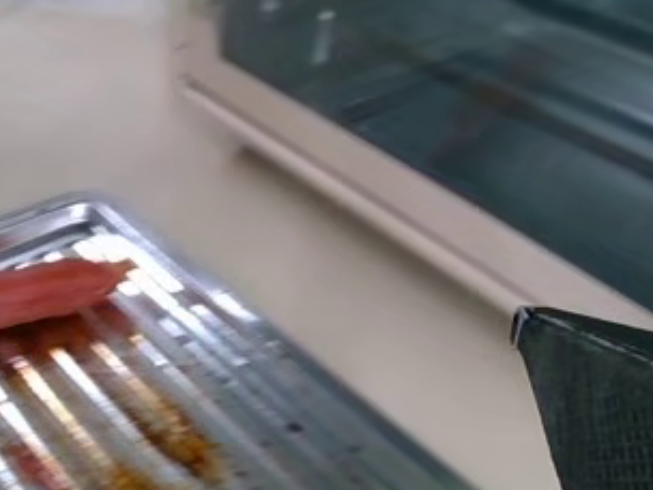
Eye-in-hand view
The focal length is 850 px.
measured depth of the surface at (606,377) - 3 inches
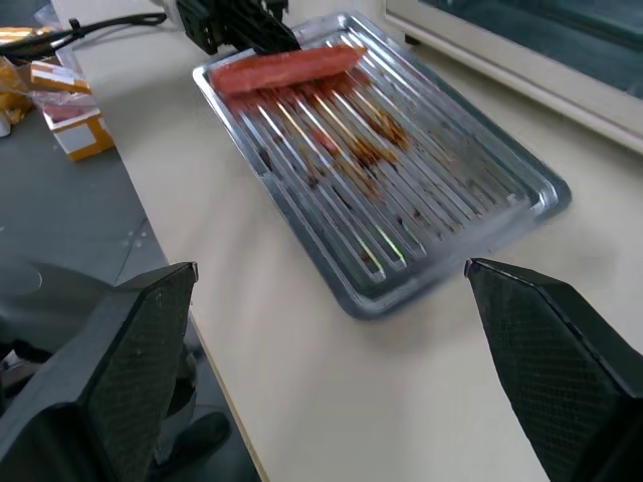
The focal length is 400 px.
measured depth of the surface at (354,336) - 8 inches
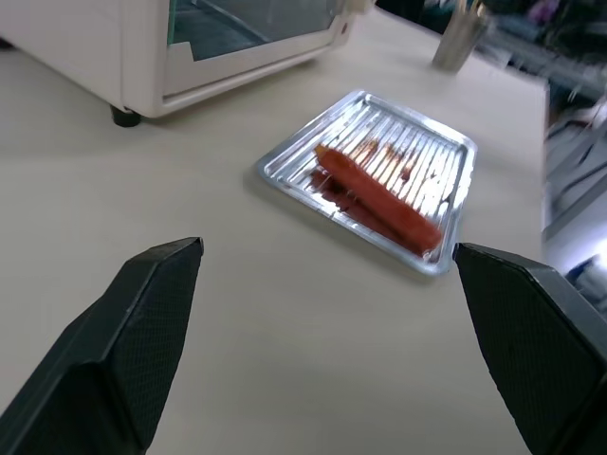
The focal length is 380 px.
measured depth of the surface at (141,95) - 9 inches
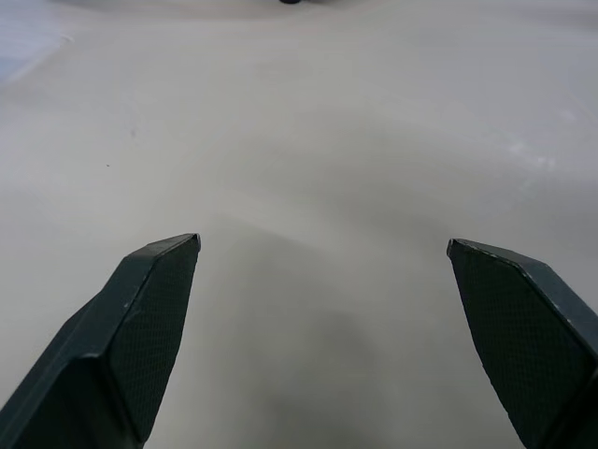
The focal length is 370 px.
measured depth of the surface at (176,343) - 3 inches
